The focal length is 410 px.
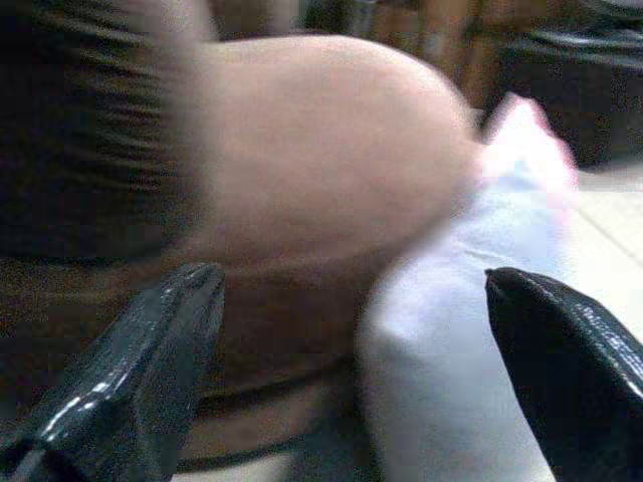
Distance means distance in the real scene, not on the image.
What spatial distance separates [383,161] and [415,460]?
253mm

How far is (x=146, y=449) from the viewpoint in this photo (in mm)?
66

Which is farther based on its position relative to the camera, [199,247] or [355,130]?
[355,130]

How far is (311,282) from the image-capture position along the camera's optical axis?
0.338 meters

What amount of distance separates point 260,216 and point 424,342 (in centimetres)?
15.3

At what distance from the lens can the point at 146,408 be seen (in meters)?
0.064

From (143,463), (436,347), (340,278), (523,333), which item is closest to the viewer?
(143,463)

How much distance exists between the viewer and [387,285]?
0.887 ft

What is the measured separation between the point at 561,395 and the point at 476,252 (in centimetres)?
22.6

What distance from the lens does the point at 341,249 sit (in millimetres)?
340

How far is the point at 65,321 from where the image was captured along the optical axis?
302 mm

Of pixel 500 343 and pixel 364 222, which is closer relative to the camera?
pixel 500 343

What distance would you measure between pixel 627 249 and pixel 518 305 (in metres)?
1.085

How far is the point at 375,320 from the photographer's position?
0.255 meters

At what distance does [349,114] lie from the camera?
419 mm

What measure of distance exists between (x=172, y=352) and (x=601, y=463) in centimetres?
7.2

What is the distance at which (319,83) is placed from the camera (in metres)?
0.461

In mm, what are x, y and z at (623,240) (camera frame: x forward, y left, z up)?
(979, -708, 3)

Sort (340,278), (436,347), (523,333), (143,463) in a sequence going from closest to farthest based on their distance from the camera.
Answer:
(143,463) < (523,333) < (436,347) < (340,278)

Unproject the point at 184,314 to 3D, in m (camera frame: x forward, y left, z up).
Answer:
(0.077, 0.026, -0.014)

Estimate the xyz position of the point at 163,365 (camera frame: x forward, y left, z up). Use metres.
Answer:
(0.069, 0.027, -0.020)

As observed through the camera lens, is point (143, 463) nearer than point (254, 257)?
Yes

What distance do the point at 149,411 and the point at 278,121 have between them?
1.189ft
